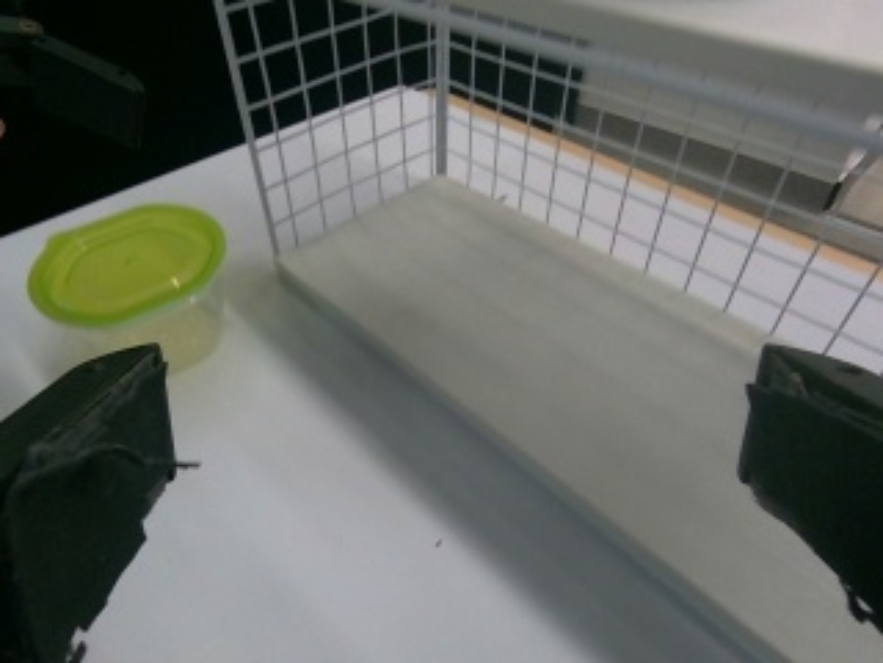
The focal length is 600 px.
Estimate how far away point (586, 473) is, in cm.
26.6
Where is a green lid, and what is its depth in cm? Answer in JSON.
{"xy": [125, 266], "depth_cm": 32.6}
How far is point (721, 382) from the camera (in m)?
0.299
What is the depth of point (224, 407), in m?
0.326
